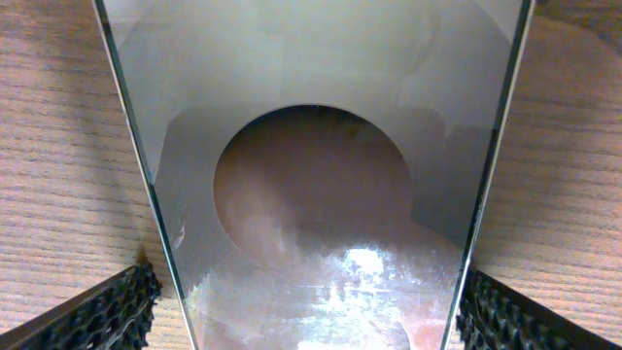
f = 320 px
> distance camera the spot at (149, 334)
Measured from the camera, the spot at (149, 334) is 107 millimeters away.
> Let me check the distance from the phone at (321, 175) to the spot at (149, 334).
In the real scene, the phone at (321, 175) and the spot at (149, 334) are separated by 89 millimeters, point to point.
> Under 40 millimeters from the camera, the spot at (74, 198)? (yes/no)
No
> Is the phone at (321, 175) less than 100 millimeters from the camera? (yes/no)
Yes
> Say which is nearer to the lens: the spot at (393, 194) or the spot at (77, 265).
In this photo, of the spot at (393, 194) and the spot at (77, 265), the one closer to the camera is the spot at (393, 194).
> What's the as-the-crow-flies distance from the spot at (74, 198) to the spot at (393, 194)?
The actual distance between the spot at (74, 198) and the spot at (393, 194) is close to 83 millimeters.
> How far is the spot at (426, 161) from me, looking through this camera?
From the viewpoint of this photo, the spot at (426, 161) is 67 millimeters away.
> Depth to the spot at (458, 213), please.
The depth of the spot at (458, 213) is 72 millimeters.
